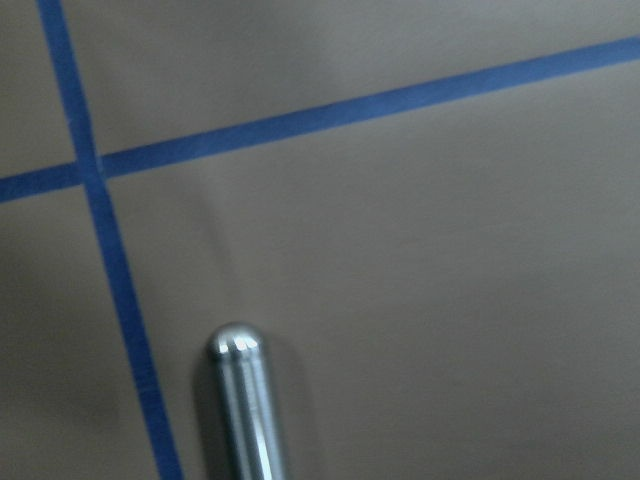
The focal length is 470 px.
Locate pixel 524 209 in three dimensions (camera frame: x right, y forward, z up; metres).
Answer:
(0.084, 0.191, 0.014)

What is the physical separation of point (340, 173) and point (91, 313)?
4.59 inches

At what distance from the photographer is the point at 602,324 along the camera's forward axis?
0.19m

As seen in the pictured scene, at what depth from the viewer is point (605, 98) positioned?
191mm

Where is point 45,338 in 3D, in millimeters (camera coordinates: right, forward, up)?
(-112, 190, -39)

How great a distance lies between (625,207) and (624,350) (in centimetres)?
6.0

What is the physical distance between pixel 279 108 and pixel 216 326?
0.09m

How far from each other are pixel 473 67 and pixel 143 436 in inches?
7.99

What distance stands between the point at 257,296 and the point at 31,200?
0.326ft

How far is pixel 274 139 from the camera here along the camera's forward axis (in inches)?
7.44

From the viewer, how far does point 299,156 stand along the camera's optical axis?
18.9cm

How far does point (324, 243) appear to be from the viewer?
0.19m

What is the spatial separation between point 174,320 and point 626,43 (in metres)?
0.22

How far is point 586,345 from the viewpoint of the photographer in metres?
0.19

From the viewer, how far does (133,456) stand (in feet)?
0.63

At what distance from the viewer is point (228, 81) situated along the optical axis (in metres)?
0.19

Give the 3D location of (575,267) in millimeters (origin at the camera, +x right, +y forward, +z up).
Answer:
(106, 192, -10)

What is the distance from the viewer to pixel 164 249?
18.9cm
